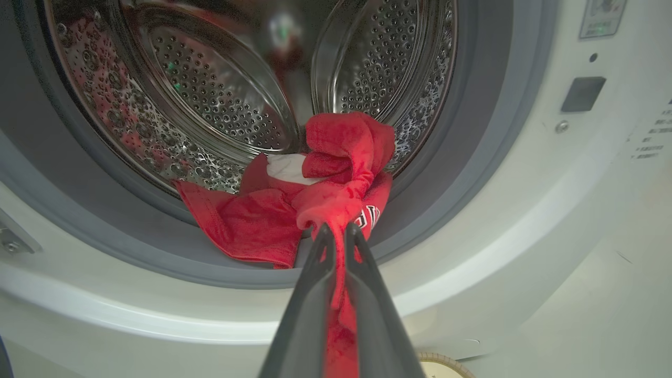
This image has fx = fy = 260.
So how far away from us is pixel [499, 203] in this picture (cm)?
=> Estimated at 17.9 centimeters.
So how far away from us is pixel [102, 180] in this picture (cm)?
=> Estimated at 17.7 centimeters.
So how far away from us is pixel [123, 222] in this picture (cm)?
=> Estimated at 17.6 centimeters.
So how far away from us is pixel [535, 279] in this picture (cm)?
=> Estimated at 24.8 centimeters.
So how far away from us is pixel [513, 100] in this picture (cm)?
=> Estimated at 13.2 centimeters.
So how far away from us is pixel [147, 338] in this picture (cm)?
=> Estimated at 22.9 centimeters.
